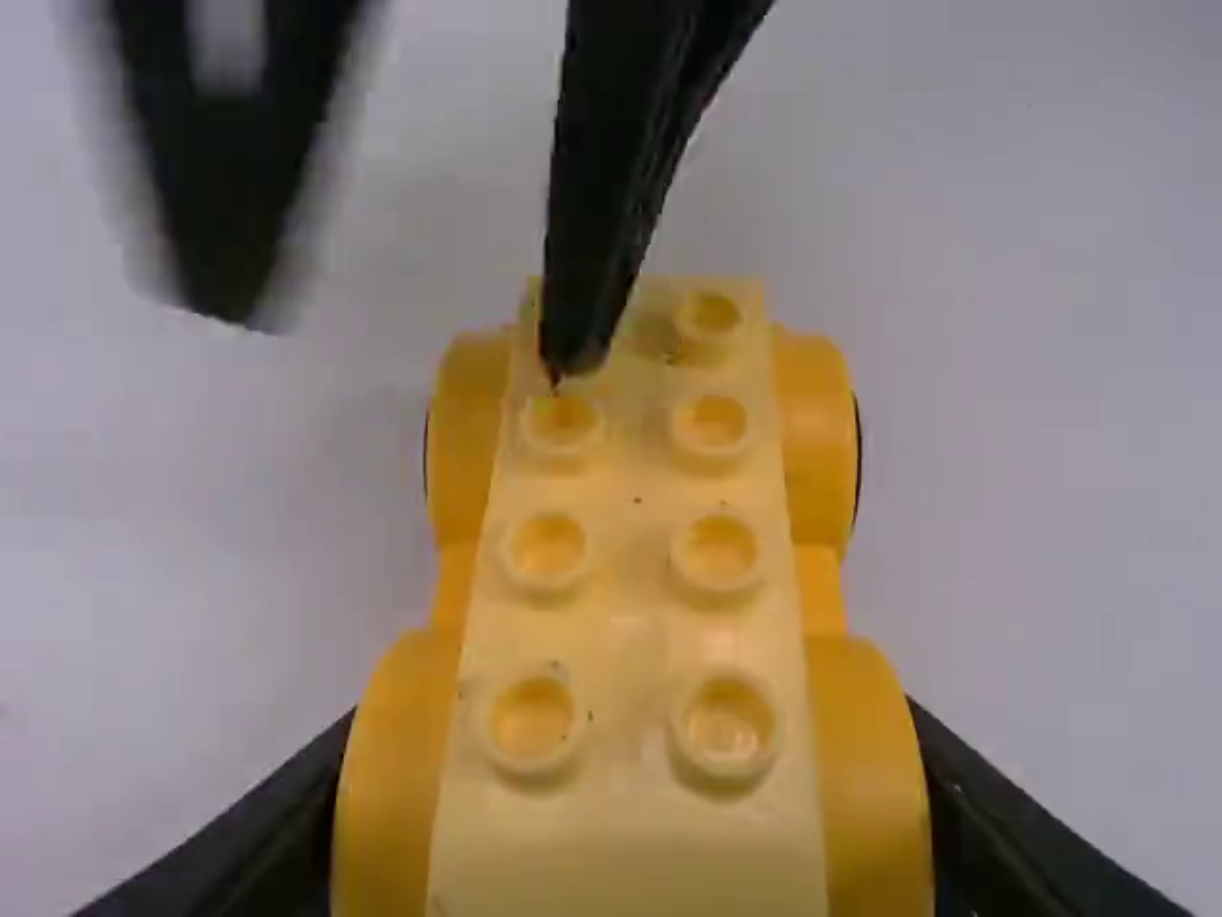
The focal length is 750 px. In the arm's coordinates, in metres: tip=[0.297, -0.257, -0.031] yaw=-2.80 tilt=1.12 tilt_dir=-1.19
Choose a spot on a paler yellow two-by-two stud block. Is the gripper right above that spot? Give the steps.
Paler yellow two-by-two stud block: at (634, 721)
Going straight down, the gripper lands at: (631, 736)
Gap right in the picture: about 0.003 m
Gap up in the picture: about -0.010 m (measured parallel to the ground, though from here the point appears above the landing spot)
Picture right, in the arm's axes = (cos(yaw), sin(yaw)) = (cos(-2.80), sin(-2.80)) = (-0.942, -0.335)
Picture up, in the arm's axes = (-sin(yaw), cos(yaw)) = (0.335, -0.942)
Move = gap right * picture right + gap up * picture up = 0.003 * (-0.942, -0.335) + (-0.010) * (0.335, -0.942) = (-0.006, 0.008) m
New position = tip + move = (0.297, -0.257) + (-0.006, 0.008) = (0.291, -0.249) m
Length of the move = sqrt((-0.006)^2 + 0.008^2) = 0.010 m
Lined up (within 0.02 m)? 0.010 < 0.02, so yes
